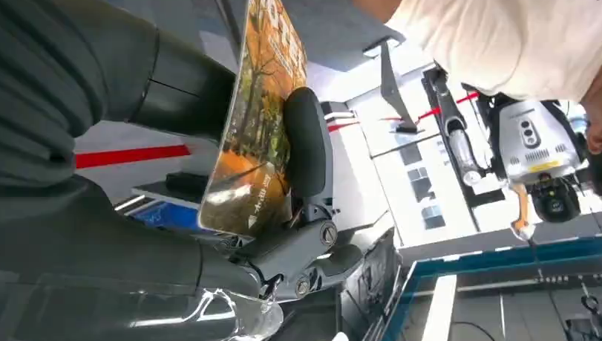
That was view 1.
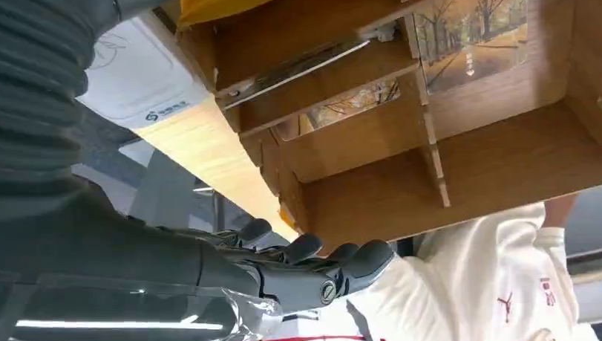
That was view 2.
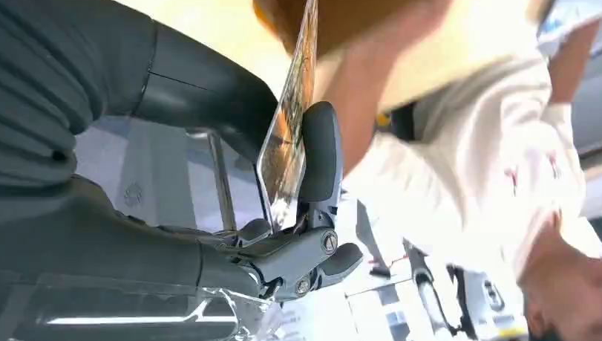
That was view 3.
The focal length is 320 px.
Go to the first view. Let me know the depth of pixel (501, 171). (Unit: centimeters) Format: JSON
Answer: {"estimate_cm": 173}
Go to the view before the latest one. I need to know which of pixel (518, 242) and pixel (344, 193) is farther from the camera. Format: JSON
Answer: {"estimate": "pixel (518, 242)"}
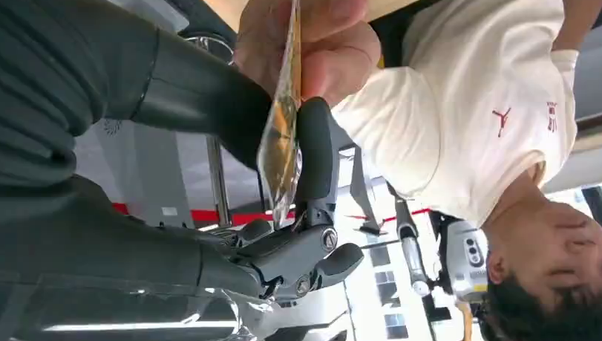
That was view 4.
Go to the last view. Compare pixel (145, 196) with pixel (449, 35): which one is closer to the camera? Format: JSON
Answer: {"estimate": "pixel (449, 35)"}
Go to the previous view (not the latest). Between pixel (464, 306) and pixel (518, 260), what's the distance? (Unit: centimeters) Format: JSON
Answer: {"estimate_cm": 124}
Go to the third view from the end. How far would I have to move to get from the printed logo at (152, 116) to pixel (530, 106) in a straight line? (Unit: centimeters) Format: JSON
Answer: {"estimate_cm": 28}
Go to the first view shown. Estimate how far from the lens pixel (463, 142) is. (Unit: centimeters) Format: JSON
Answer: {"estimate_cm": 181}
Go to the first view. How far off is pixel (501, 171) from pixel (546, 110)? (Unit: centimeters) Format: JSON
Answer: {"estimate_cm": 36}
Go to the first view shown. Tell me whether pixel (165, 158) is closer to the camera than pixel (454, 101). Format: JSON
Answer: {"estimate": true}
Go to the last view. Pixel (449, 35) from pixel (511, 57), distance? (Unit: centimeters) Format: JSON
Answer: {"estimate_cm": 13}
